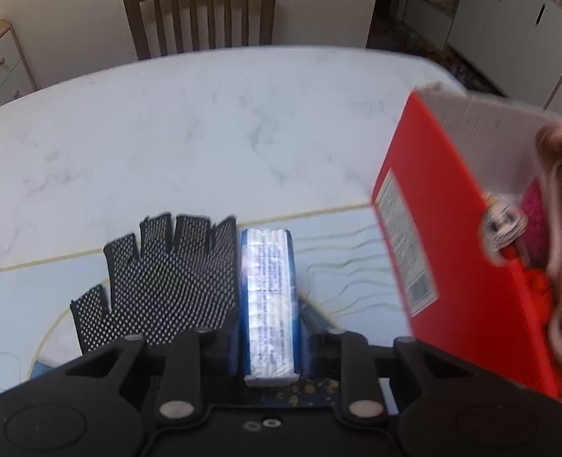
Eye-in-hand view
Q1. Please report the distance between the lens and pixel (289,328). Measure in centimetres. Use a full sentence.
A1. Relative to the camera, pixel (289,328) sits at a depth of 13.0 centimetres.

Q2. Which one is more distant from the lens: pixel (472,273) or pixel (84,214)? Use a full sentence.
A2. Between pixel (472,273) and pixel (84,214), the greater distance from the camera belongs to pixel (84,214).

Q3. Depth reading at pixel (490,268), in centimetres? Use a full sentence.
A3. Pixel (490,268) appears at a camera distance of 12.3 centimetres.

